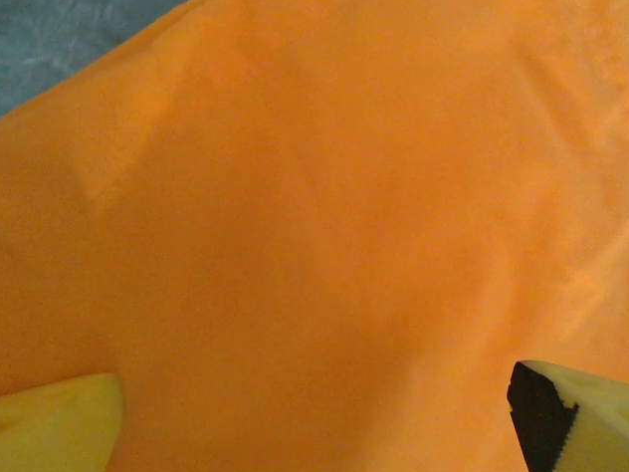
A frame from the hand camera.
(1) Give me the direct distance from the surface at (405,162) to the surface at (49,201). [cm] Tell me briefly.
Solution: ~10.4 cm
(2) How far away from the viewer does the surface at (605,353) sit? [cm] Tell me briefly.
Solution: 17.9 cm, roughly.
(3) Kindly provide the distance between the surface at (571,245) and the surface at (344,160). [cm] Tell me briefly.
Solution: Around 11.1 cm, point to point.
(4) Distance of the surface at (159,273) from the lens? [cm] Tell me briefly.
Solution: The camera is 10.3 cm from the surface at (159,273).
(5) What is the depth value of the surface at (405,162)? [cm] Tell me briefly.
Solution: 13.3 cm or so.
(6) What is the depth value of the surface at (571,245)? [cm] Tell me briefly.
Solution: It's 16.5 cm away.
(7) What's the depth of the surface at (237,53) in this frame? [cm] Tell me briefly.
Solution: The depth is 10.9 cm.
